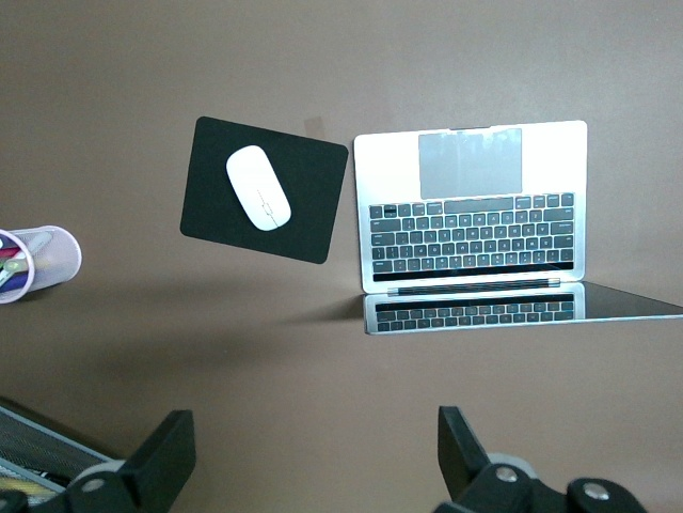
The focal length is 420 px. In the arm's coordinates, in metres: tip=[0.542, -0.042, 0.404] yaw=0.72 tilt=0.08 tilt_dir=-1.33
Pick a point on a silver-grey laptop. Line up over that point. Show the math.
Silver-grey laptop: pixel (469, 203)
Going straight down, the gripper lands at: (348, 259)
Gap right in the image ≈ 0.162 m
Gap up in the image ≈ 0.073 m
Image right, in the arm's axes = (cos(yaw), sin(yaw)) = (cos(0.72), sin(0.72)) = (0.752, 0.659)
Image up, in the arm's axes = (-sin(yaw), cos(yaw)) = (-0.659, 0.752)
Move = gap right × image right + gap up × image up = 0.162 × (0.752, 0.659) + 0.073 × (-0.659, 0.752) = (0.074, 0.162) m
New position = tip + move = (0.542, -0.042) + (0.074, 0.162) = (0.616, 0.120) m
Distance to move = √(0.074² + 0.162²) = 0.178 m
Lined up to begin with (within 0.02 m)? 0.178 ≥ 0.02, so no
